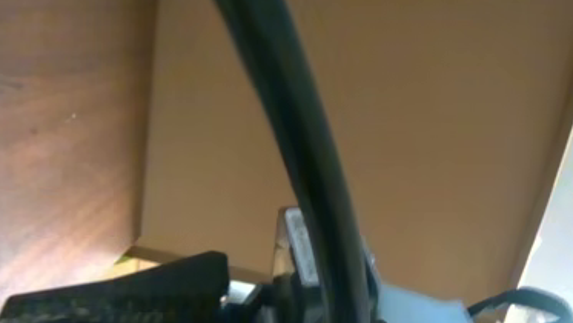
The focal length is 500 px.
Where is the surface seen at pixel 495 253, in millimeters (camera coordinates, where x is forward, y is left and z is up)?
(937, -414, -182)

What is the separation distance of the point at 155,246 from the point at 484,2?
0.782 metres

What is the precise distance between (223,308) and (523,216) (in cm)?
84.8

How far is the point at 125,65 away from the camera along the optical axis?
858 mm

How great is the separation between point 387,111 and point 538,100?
275 millimetres

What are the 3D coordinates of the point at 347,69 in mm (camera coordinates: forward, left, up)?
(902, -114, 165)

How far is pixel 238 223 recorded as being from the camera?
3.279 feet

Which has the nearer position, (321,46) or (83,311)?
(83,311)

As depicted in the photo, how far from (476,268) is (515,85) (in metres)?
0.367

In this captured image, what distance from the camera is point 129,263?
3.418 feet

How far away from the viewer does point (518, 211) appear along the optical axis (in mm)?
907

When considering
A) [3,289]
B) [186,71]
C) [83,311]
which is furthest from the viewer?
[186,71]

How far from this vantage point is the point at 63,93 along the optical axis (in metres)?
0.707

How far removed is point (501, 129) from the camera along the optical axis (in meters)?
0.875

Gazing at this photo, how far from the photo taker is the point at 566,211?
1.284m

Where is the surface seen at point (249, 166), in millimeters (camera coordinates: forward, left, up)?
(964, 65, -11)

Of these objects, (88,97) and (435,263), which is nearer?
(88,97)

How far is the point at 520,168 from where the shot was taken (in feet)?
2.906

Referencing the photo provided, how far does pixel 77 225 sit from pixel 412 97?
0.590 meters

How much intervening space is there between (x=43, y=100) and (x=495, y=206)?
2.487ft

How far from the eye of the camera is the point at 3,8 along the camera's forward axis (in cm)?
57.2

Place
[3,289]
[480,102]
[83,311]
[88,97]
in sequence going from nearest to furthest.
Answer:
[83,311] < [3,289] < [88,97] < [480,102]
